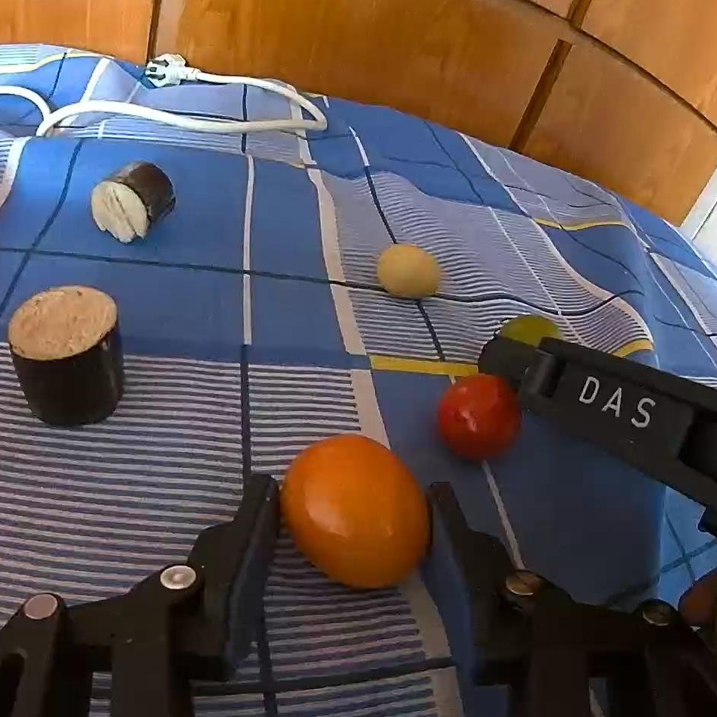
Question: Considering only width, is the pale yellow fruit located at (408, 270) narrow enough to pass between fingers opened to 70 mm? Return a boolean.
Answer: true

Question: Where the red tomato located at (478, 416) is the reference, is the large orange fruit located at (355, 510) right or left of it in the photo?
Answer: left

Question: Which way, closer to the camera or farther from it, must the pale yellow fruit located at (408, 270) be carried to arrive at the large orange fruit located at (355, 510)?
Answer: closer

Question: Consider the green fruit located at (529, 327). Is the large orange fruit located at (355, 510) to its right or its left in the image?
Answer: left

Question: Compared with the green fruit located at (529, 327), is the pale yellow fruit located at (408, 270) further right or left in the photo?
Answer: left

